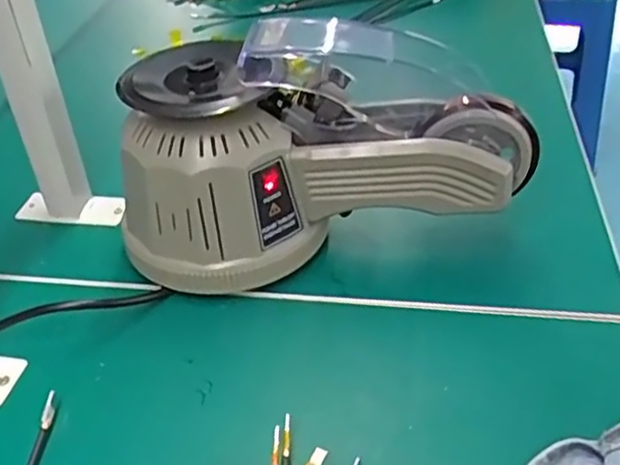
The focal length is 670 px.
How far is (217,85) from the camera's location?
0.47 metres

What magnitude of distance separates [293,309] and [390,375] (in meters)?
0.09

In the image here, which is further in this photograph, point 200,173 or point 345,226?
point 345,226

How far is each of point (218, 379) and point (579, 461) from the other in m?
0.22

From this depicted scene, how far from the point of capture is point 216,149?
17.44 inches

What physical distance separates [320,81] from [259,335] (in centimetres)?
17.8

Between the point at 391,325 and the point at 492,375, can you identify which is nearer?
the point at 492,375

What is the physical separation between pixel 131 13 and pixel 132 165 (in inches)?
30.60

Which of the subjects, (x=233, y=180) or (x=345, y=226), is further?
(x=345, y=226)

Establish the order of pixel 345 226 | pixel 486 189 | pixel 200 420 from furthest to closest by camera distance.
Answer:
pixel 345 226 → pixel 486 189 → pixel 200 420

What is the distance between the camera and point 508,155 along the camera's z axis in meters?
0.48

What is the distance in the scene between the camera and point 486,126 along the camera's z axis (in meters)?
0.47

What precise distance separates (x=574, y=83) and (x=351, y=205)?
1.86 m

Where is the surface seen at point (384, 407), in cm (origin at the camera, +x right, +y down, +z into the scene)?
(4.6, 10.9, 42.2)

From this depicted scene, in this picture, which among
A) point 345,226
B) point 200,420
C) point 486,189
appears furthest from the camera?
point 345,226

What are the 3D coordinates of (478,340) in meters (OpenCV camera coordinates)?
(0.113, 0.072, 0.457)

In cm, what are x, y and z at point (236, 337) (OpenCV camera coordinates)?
(-5.1, 7.3, 46.4)

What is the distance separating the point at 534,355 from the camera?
1.453 ft

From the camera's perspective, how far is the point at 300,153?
46.5 cm

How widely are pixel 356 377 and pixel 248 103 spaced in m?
0.20

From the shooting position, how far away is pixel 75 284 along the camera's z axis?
0.51 m

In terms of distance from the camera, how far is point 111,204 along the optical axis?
59.4 cm

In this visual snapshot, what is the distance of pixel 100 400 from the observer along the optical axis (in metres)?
0.43
